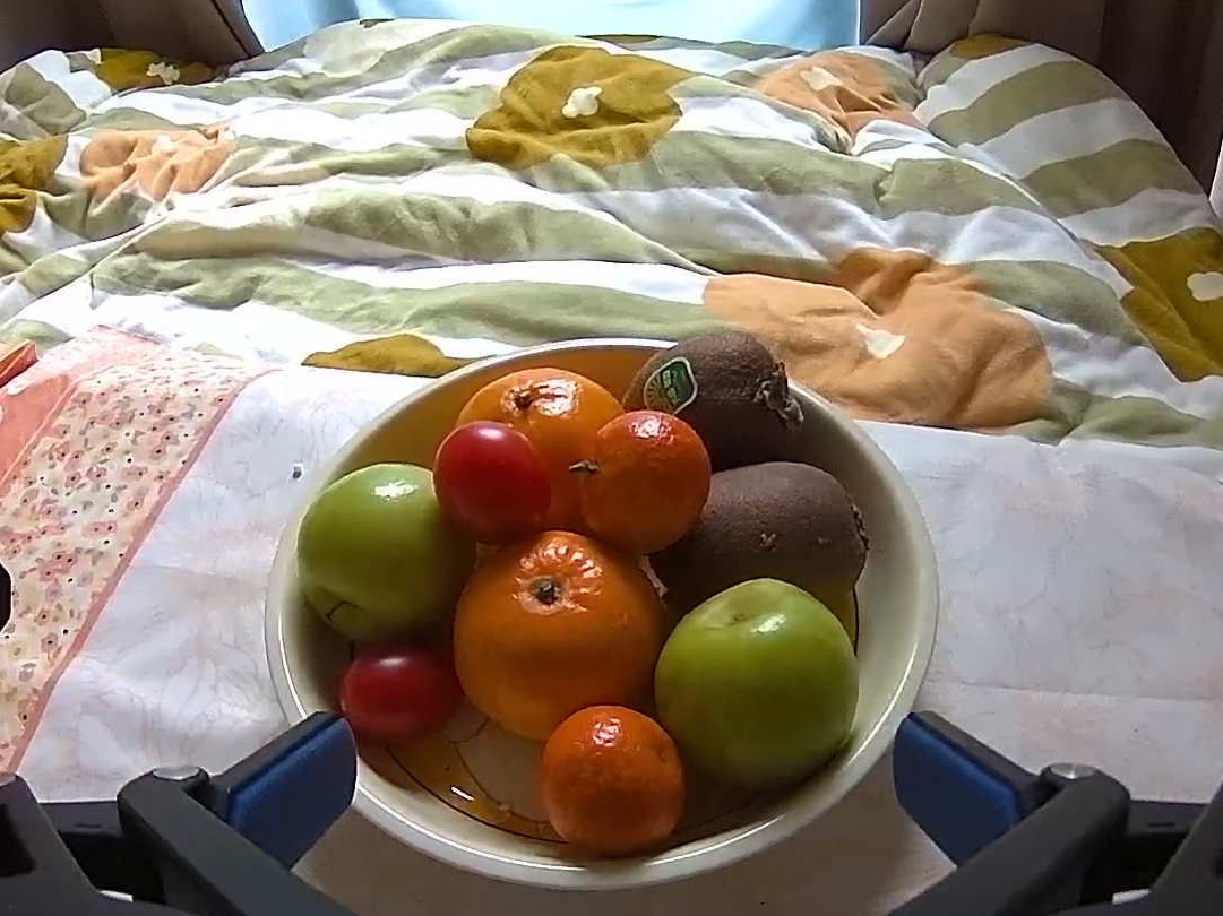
<question>What gripper opening do I need for the green apple?
[A] 5.0 centimeters
[B] 10.3 centimeters</question>
<answer>[A] 5.0 centimeters</answer>
<question>In the real world, how wide is the small tangerine?
[A] 3.5 centimeters
[B] 2.2 centimeters</question>
<answer>[A] 3.5 centimeters</answer>
<question>How far away does the striped flowered quilt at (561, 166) sit from the point where this was shot?
[A] 40.8 centimeters
[B] 80.3 centimeters</question>
<answer>[B] 80.3 centimeters</answer>
<question>Work out which of the green apple and the cream bowl is closer to the camera.
[A] the cream bowl
[B] the green apple</question>
<answer>[B] the green apple</answer>
